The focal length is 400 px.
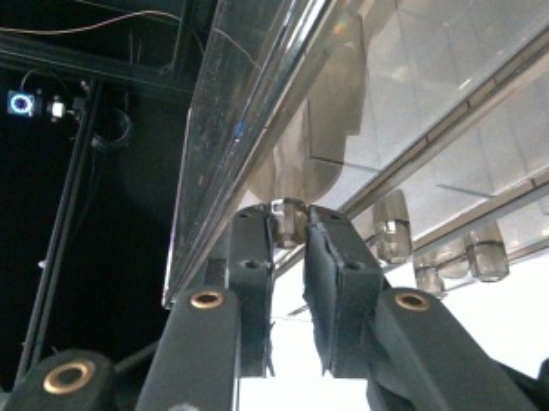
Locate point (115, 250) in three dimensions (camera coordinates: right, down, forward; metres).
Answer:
(-0.491, 0.139, 1.177)

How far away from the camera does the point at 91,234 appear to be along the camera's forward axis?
3.831 ft

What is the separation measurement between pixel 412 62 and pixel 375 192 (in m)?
0.04

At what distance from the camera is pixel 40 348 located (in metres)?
0.97

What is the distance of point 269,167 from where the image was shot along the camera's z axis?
0.08 m

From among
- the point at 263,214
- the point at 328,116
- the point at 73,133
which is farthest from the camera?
the point at 73,133

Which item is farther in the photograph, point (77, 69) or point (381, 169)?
point (77, 69)

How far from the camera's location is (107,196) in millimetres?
1240

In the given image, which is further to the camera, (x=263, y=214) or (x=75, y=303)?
(x=75, y=303)

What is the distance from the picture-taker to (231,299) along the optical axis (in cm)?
6.7

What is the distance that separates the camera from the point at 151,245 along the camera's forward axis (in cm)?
122.9

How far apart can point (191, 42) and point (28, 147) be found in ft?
2.13

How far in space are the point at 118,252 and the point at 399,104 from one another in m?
1.23

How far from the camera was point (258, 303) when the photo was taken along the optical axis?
0.244 feet

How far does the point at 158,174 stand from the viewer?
1341 millimetres

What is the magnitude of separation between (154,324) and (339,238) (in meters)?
1.16

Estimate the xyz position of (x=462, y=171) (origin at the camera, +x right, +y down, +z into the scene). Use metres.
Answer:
(0.036, -0.007, 0.078)

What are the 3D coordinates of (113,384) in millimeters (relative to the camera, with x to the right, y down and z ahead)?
(-24, 27, 57)

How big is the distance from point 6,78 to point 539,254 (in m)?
1.57

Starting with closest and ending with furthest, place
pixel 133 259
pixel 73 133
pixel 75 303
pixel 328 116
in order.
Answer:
pixel 328 116, pixel 75 303, pixel 133 259, pixel 73 133

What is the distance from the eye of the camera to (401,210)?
93 millimetres

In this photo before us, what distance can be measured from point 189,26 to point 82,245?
0.80 metres

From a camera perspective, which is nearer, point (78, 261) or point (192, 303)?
point (192, 303)
